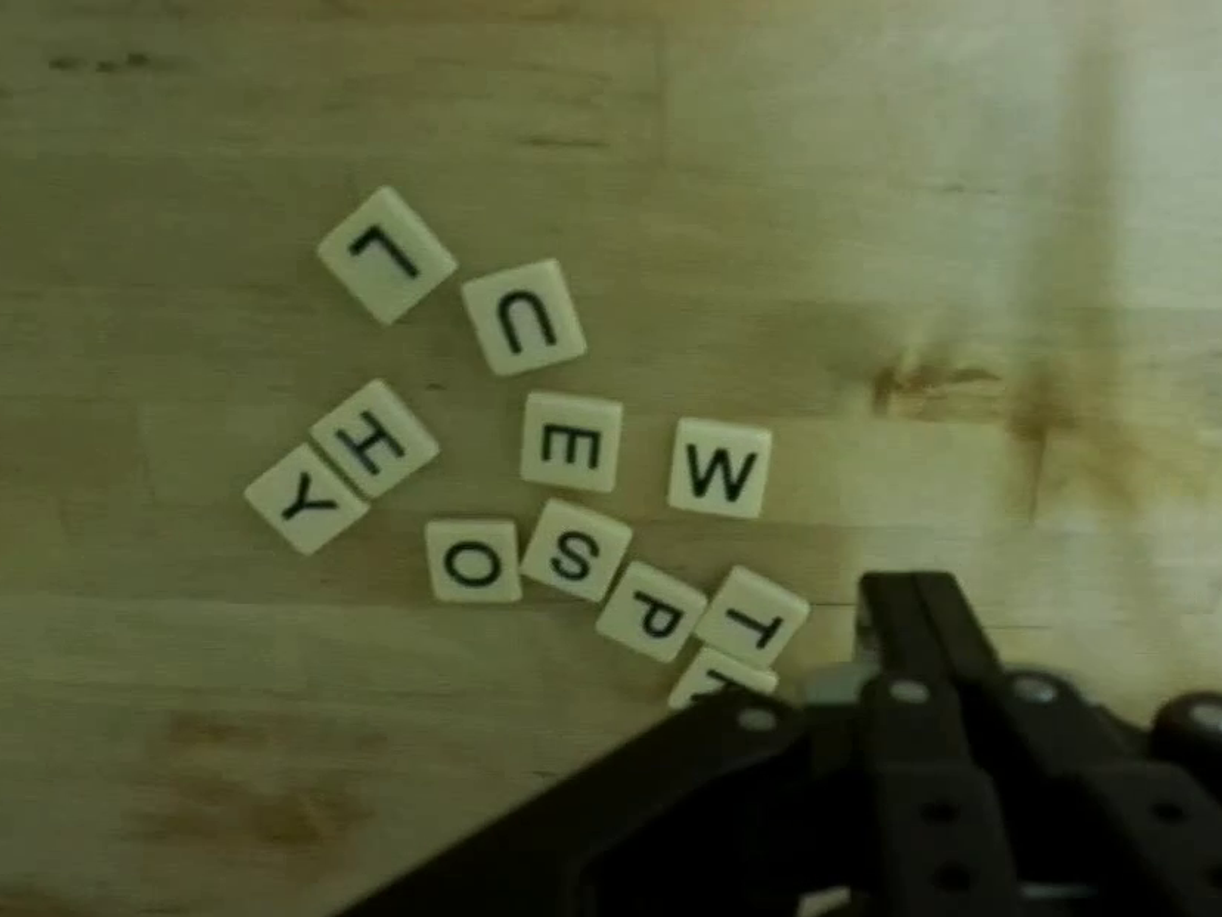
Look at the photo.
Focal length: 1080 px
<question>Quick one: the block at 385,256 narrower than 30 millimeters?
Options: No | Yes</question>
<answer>Yes</answer>
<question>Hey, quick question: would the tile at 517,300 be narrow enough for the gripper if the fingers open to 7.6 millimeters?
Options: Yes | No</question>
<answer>No</answer>
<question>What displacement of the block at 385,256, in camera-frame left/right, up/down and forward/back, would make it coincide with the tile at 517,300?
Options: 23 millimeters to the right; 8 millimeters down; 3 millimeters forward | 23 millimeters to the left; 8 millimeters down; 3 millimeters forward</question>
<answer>23 millimeters to the right; 8 millimeters down; 3 millimeters forward</answer>
